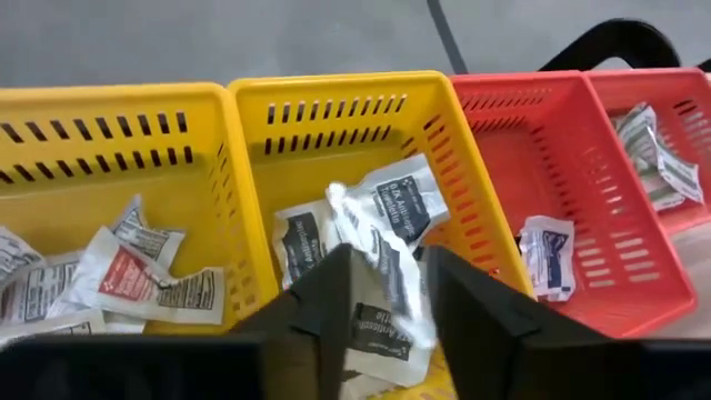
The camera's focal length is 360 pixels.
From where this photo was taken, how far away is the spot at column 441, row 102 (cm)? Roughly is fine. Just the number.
19
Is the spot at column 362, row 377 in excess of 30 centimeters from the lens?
No
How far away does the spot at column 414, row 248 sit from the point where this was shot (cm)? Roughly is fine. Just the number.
17
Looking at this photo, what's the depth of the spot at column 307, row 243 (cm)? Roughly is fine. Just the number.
18
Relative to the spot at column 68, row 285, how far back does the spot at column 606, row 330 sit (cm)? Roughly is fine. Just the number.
4
